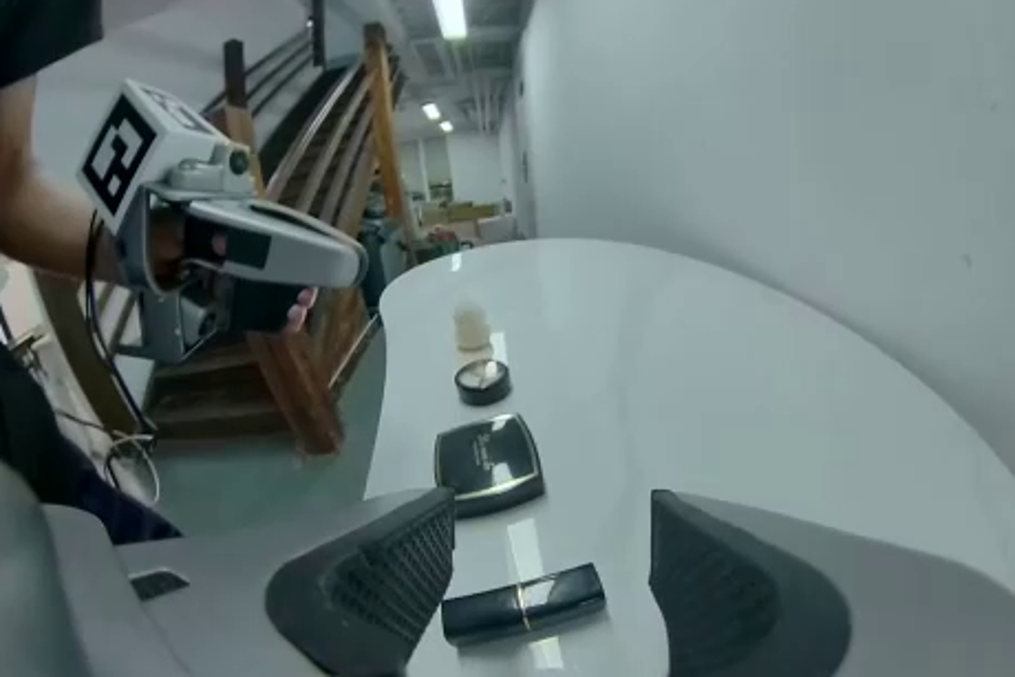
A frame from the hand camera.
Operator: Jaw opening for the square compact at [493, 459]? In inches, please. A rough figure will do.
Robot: I'd put it at 3 in.
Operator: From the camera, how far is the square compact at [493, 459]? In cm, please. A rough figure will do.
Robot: Close to 20 cm.
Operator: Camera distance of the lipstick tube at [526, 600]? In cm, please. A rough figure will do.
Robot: Roughly 13 cm.
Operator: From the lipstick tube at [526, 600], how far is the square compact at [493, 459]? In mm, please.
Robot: roughly 91 mm
